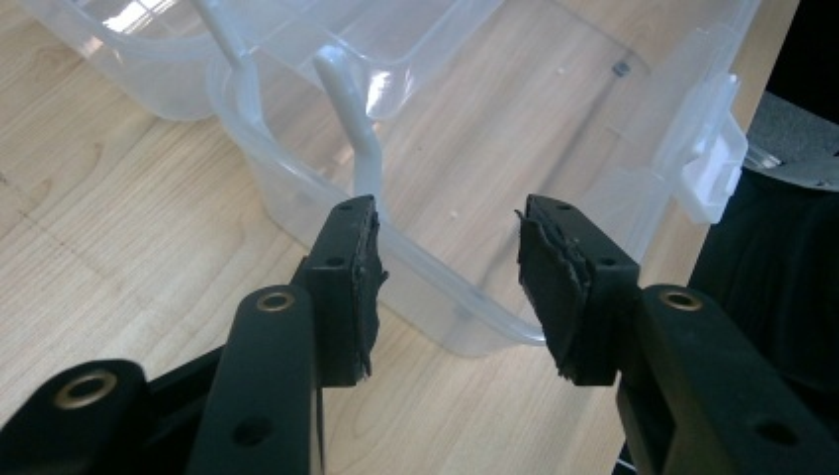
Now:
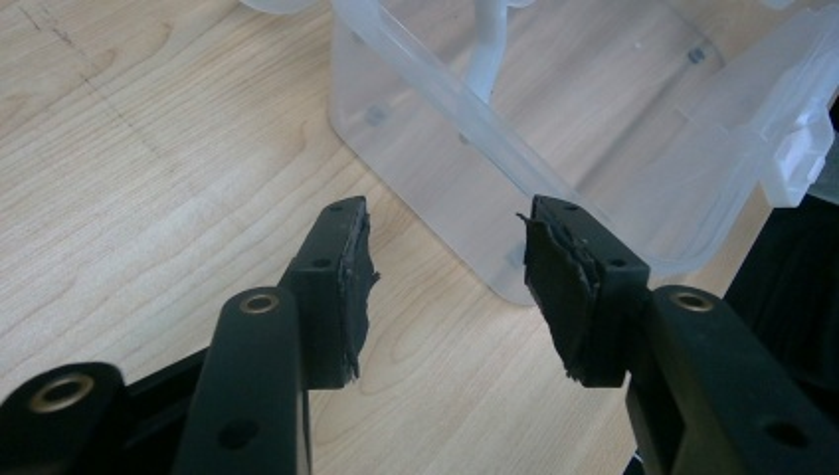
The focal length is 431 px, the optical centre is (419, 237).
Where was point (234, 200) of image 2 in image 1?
[182, 306]
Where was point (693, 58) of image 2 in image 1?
[618, 71]
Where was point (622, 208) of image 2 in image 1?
hidden
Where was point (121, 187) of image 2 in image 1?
[71, 314]
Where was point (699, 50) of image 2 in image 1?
[623, 63]
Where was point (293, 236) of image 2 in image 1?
hidden
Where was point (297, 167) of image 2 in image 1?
[239, 261]
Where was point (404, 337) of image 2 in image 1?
[364, 410]
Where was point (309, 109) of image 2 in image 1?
[245, 201]
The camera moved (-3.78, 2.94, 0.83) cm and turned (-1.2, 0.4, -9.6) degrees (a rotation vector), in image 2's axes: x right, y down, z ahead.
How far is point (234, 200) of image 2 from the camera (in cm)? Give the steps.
Match in image 1: (182, 306)
Lens distortion: small
Without the rotation = (182, 306) rotated by (1.2, -0.4, 9.6) degrees = (171, 256)
Shift in x = 171 − 234 = -63 px
Pixels from centre = 171 − 419 = -248 px
Depth = (focal length × move right − pixels from centre × move ahead) ÷ shift = (431 × (-3.78) − (-248) × 0.83) ÷ (-63) = (-1629.18 − (-205.84)) ÷ (-63) = -1423.34 ÷ (-63) = 22.6 cm
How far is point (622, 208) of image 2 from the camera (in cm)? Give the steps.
Match in image 1: hidden, so can't triangulate
Depth ≈ 27.8 cm
